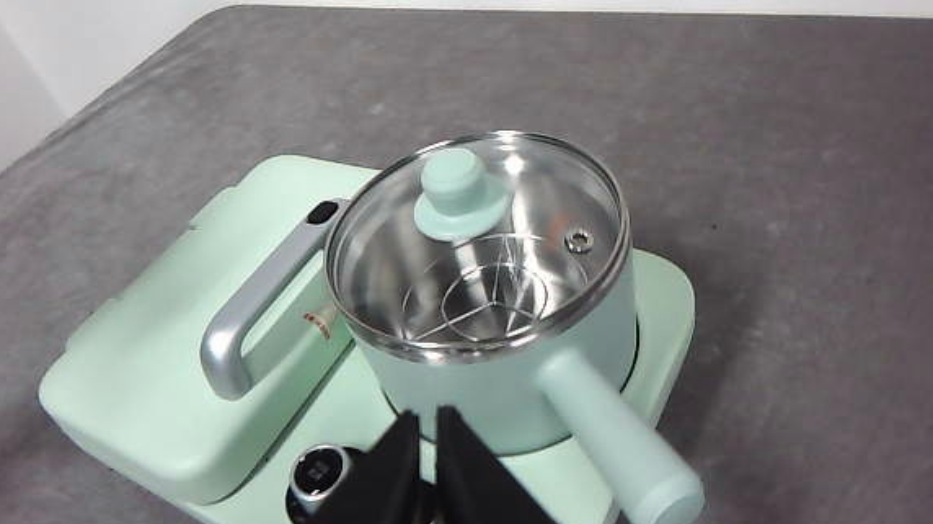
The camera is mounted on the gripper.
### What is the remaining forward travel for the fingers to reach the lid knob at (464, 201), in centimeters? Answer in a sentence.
Ignoring sideways offset, the lid knob at (464, 201) is ahead of the fingertips along the gripper's axis by 23.5 cm.

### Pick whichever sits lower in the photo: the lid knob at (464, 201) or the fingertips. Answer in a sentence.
The fingertips are lower in the photo.

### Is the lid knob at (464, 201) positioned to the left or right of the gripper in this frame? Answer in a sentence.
To grasp the lid knob at (464, 201), the jaws have to slide right.

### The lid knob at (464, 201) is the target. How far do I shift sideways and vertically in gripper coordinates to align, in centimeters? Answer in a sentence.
The alignment correction needed for the lid knob at (464, 201) in the end effector's frame is 1.9 cm right and 3.1 cm down.

